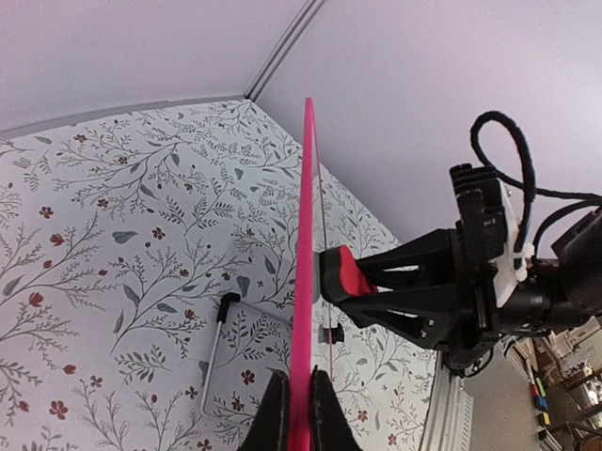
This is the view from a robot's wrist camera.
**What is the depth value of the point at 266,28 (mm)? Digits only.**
645

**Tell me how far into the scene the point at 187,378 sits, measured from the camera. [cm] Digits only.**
27.7

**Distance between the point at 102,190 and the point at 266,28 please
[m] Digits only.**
0.527

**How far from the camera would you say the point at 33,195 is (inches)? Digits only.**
11.1

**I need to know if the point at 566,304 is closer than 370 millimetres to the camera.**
Yes

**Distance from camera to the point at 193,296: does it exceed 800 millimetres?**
No

